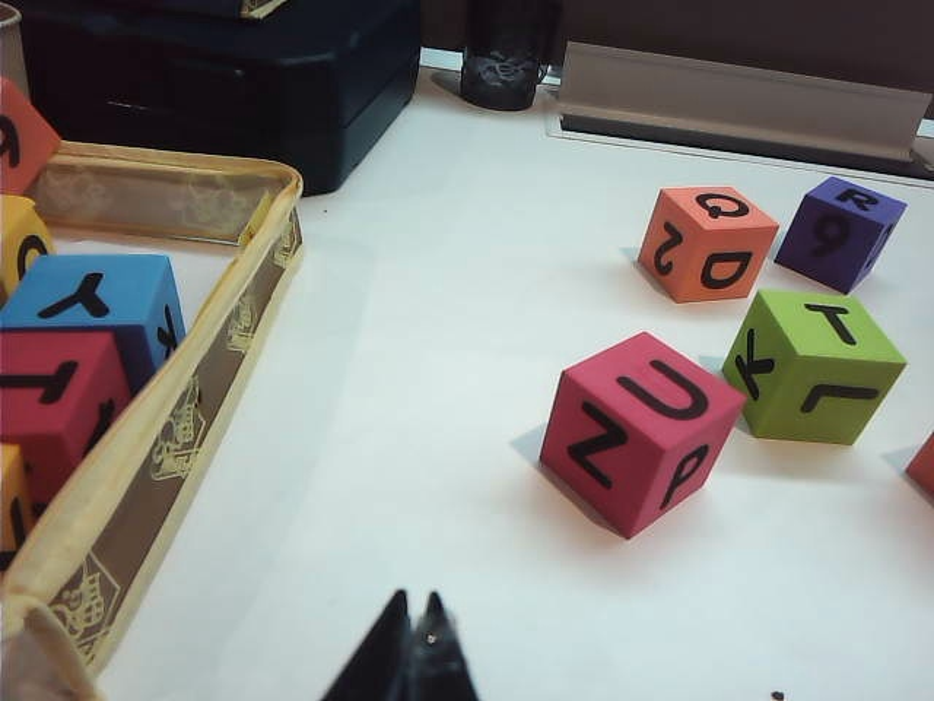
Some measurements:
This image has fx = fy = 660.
Q: Give the depth of the blue block at [124, 295] relative to the camera.
[A] 25.3 centimetres [B] 11.6 centimetres [C] 55.0 centimetres [D] 119.8 centimetres
A: A
Q: Width of the purple block at [844, 222] greater than 3 centimetres?
[A] No [B] Yes
A: B
Q: Could you estimate how far the purple block at [844, 222] is from the camera?
[A] 41.1 centimetres [B] 25.8 centimetres [C] 16.1 centimetres [D] 10.1 centimetres
A: A
Q: What's the distance from my viewpoint to the magenta block at [639, 422]?
[A] 33.4 centimetres [B] 23.3 centimetres
A: B
